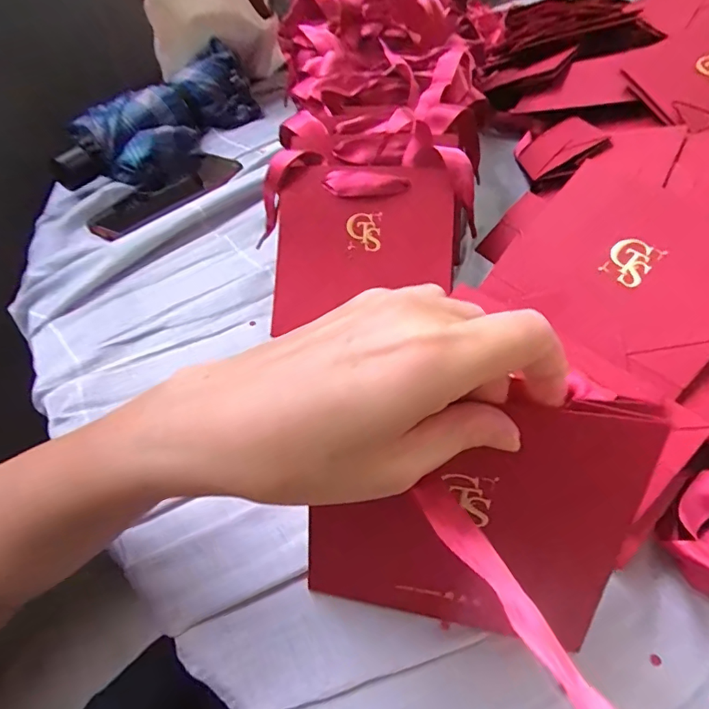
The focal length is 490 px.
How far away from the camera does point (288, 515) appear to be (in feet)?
0.97

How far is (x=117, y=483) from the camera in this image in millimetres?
165

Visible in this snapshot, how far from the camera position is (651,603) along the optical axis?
0.846 ft

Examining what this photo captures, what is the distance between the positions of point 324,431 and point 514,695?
0.621 ft

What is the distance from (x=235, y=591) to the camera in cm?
27.2

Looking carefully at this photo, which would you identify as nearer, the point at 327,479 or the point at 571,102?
the point at 327,479

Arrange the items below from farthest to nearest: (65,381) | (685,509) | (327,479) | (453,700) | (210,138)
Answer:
(210,138) → (65,381) → (685,509) → (453,700) → (327,479)

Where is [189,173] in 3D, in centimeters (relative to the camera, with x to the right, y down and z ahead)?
(-19.8, -21.7, 59.4)

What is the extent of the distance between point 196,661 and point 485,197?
441 mm

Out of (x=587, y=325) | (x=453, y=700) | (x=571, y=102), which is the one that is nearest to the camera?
(x=453, y=700)

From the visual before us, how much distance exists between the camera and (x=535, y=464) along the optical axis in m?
0.20

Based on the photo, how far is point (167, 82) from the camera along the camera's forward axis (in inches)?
22.97

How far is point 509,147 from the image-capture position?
1.791ft

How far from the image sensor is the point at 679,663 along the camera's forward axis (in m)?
0.24

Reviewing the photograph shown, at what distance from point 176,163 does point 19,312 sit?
247 mm

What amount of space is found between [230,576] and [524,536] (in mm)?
162

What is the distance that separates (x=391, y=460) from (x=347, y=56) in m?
0.43

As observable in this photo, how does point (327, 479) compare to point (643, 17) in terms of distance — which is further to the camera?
point (643, 17)

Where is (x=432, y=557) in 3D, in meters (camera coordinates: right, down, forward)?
(0.039, 0.101, 0.245)

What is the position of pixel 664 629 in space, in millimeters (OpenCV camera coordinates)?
(158, 140, 251)

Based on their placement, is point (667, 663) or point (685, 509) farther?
point (685, 509)

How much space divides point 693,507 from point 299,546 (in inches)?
8.55

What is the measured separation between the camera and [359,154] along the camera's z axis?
0.42m
